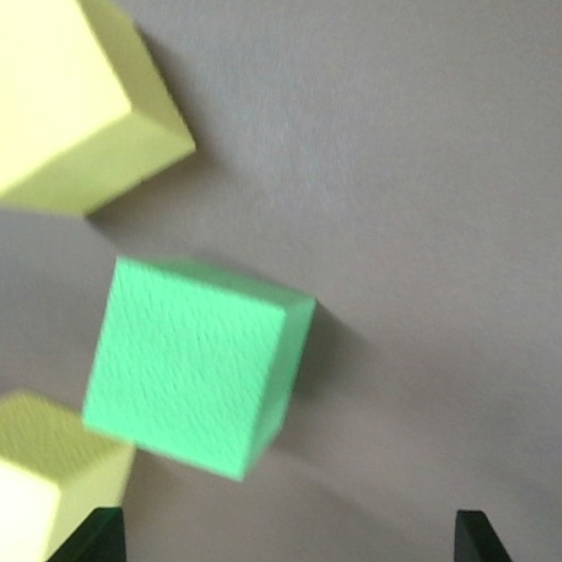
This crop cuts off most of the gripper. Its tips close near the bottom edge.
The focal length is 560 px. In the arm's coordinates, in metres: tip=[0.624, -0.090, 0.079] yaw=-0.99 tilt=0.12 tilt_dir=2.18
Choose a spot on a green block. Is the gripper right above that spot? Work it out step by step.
Green block: pixel (199, 367)
Going straight down, the gripper lands at: (324, 452)
Gap right in the picture: about -0.034 m
Gap up in the picture: about 0.048 m
Picture right, in the arm's axes = (cos(yaw), sin(yaw)) = (cos(-0.99), sin(-0.99)) = (0.549, -0.836)
Picture up, in the arm's axes = (-sin(yaw), cos(yaw)) = (0.836, 0.549)
Move = gap right * picture right + gap up * picture up = -0.034 * (0.549, -0.836) + 0.048 * (0.836, 0.549) = (0.021, 0.055) m
New position = tip + move = (0.624, -0.090) + (0.021, 0.055) = (0.645, -0.035) m
Length of the move = sqrt(0.021^2 + 0.055^2) = 0.059 m
Lined up (within 0.02 m)? 0.059 >= 0.02, so no
